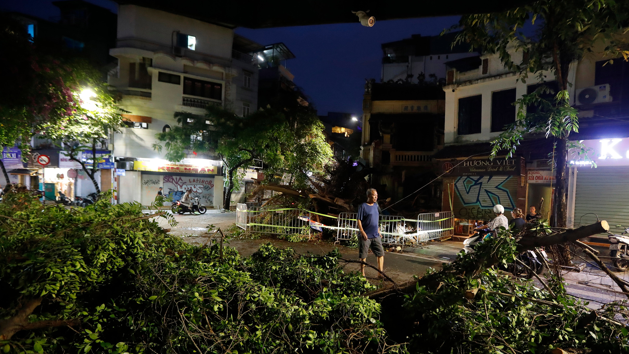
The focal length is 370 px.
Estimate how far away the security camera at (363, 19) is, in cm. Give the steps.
Endpoints: (351, 11), (373, 25)
Actual size: about 19.5 cm
Size in the image = sqrt((373 - 351)^2 + (25 - 11)^2) = 26 px
Depth = focal length * actual size / size in the image = 370 * 19.5 / 26 = 277.5 cm
